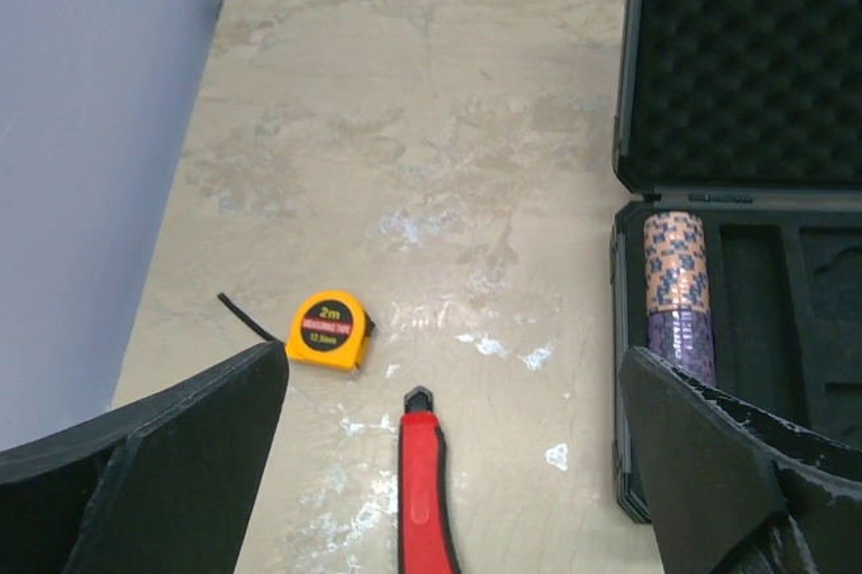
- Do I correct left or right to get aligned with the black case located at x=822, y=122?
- Right
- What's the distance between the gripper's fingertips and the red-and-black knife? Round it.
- 26 cm
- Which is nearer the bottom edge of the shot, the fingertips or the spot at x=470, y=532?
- The spot at x=470, y=532
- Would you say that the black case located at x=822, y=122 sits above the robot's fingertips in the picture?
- Yes
